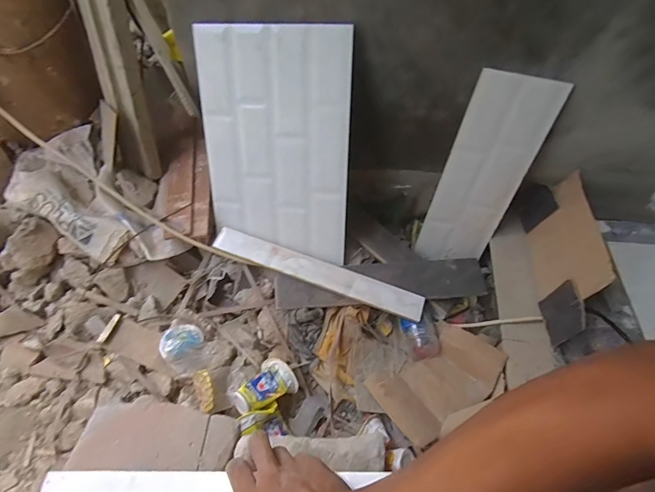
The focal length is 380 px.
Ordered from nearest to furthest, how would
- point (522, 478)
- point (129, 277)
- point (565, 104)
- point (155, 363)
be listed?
1. point (522, 478)
2. point (565, 104)
3. point (155, 363)
4. point (129, 277)

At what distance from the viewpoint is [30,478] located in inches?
21.68

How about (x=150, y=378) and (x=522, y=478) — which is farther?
(x=150, y=378)

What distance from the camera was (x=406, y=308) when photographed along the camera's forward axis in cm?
66.4

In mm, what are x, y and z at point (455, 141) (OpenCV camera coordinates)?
(222, -181, 649)

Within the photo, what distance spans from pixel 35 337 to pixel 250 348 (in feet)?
1.229

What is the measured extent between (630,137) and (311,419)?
2.247 ft

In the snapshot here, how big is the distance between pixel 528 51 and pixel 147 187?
0.698 m

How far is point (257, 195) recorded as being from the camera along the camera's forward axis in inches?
26.52

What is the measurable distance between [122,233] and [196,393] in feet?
1.011

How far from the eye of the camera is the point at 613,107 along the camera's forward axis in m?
0.563

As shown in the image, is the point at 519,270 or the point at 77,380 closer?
the point at 77,380

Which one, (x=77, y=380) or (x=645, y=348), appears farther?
(x=77, y=380)

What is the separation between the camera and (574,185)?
650 mm

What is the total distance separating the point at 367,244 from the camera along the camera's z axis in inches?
29.29

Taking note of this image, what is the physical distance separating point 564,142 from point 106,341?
86.4 cm

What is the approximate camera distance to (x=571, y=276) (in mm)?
601

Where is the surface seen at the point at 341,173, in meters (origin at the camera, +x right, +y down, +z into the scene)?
(0.023, -0.121, 0.628)

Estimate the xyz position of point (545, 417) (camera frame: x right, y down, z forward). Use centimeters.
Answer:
(14.0, 11.0, 24.1)

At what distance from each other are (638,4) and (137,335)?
0.874 m

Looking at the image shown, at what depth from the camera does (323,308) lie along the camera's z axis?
2.221 feet

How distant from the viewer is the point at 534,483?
0.244 m

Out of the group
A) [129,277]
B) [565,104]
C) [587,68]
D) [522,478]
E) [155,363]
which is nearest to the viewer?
[522,478]
